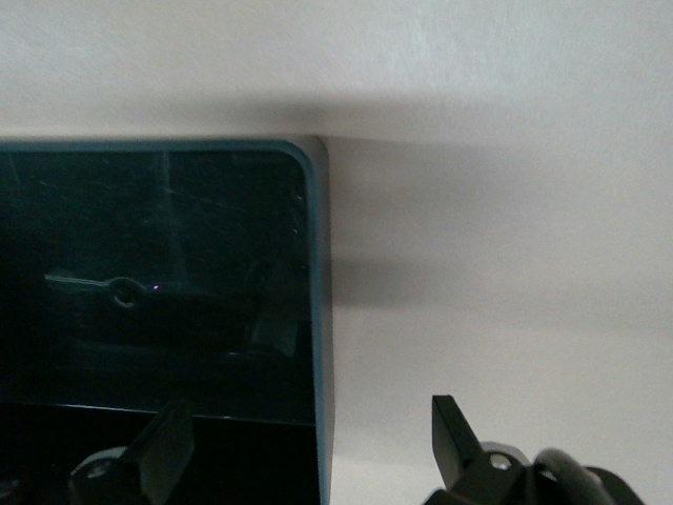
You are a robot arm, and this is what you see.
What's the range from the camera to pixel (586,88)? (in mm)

About 219mm from the camera.

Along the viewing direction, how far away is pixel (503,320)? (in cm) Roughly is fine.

28cm or so.

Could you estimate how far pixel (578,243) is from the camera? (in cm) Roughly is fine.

Roughly 25cm.

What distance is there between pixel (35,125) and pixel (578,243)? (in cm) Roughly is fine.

approx 35cm

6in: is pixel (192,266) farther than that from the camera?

Yes

